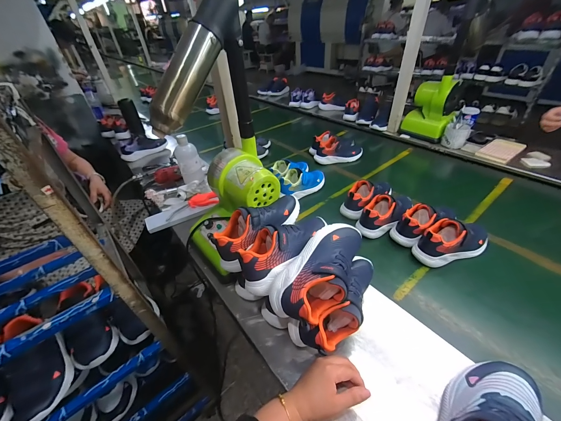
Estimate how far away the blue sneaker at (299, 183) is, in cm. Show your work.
Edge pixels: (280, 182), (324, 182)
Physical span parallel to the image plane ~ 15.7 cm
Span in the image = 324 - 280 = 44 px
Focal length ~ 240 px
Distance = focal length * physical span / span in the image = 240 * 15.7 / 44 = 85.6 cm
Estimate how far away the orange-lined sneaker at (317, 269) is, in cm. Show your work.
Edge pixels: (358, 230), (281, 317)
Physical span parallel to the image plane ~ 20.3 cm
Span in the image = sqrt((358 - 281)**2 + (317 - 230)**2) = 116 px
Distance = focal length * physical span / span in the image = 240 * 20.3 / 116 = 42.0 cm
